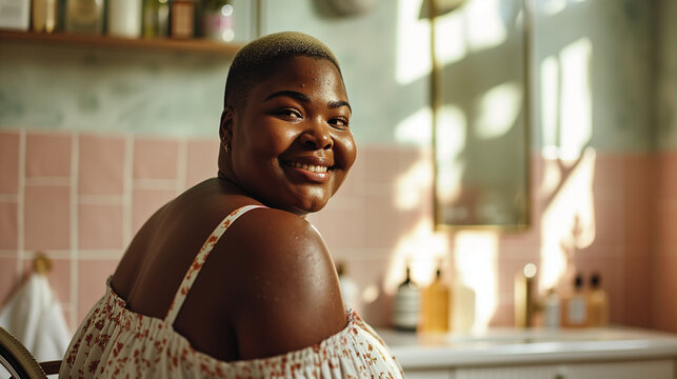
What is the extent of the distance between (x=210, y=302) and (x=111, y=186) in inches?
64.6

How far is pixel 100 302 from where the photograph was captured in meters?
0.95

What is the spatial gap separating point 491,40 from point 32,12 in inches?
58.8

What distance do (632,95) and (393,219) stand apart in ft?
3.45

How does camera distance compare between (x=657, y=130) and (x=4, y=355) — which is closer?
(x=4, y=355)

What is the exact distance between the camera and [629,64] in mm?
2646

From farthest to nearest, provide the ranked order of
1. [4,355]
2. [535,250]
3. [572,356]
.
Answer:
[535,250] → [572,356] → [4,355]

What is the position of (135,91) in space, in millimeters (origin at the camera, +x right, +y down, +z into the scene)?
(-630, -305, 2191)

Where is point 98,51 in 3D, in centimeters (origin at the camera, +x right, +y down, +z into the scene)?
(-73, -42, 216)

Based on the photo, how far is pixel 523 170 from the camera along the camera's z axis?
8.21 feet

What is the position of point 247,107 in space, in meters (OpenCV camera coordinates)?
(-0.09, -0.08, 0.73)

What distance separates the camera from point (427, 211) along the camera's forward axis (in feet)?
7.98

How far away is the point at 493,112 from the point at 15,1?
1.56 metres

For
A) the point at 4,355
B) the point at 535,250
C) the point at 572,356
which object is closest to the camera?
the point at 4,355

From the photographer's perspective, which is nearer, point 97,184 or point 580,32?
point 97,184

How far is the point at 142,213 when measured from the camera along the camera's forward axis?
2.18 m

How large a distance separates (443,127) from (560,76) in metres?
0.50

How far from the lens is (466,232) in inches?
97.1

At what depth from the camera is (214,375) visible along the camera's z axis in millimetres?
614

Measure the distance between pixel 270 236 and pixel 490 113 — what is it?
199 centimetres

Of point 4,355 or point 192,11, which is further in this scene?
point 192,11

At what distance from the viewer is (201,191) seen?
771 mm

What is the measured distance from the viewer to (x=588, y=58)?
103 inches
